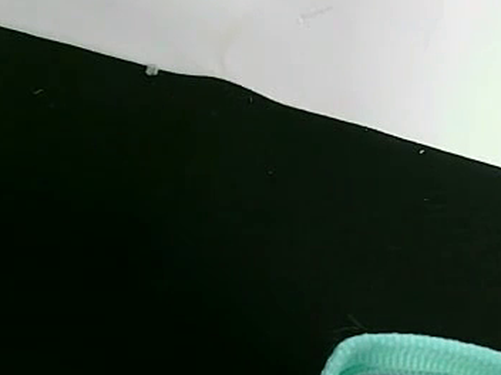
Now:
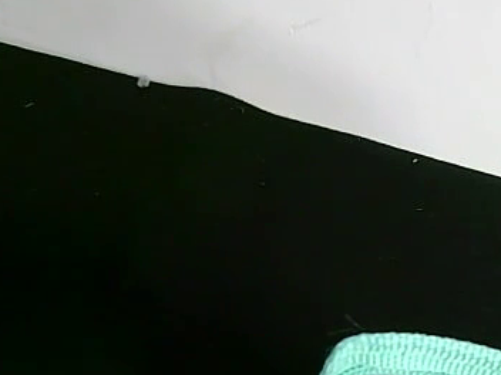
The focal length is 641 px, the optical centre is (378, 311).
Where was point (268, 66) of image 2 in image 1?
[276, 56]
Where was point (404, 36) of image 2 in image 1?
[412, 29]
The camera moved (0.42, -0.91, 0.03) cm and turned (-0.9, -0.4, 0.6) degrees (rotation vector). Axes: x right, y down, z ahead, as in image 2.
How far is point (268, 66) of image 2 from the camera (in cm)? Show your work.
In image 1: (276, 56)
Lens distortion: small
Corrected for the turn = (276, 56) rotated by (0.9, 0.4, -0.6) degrees = (277, 46)
Disparity in y = 46 - 66 = -20 px
Pixels from centre = 46 - 311 = -265 px
Depth = (focal length · move down - pixels from centre · move ahead) / disparity = (641 · (-0.91) - (-265) · 0.03) / (-20) = (-583.31 - (-7.95)) / (-20) = -575.36 / (-20) = 28.8 cm
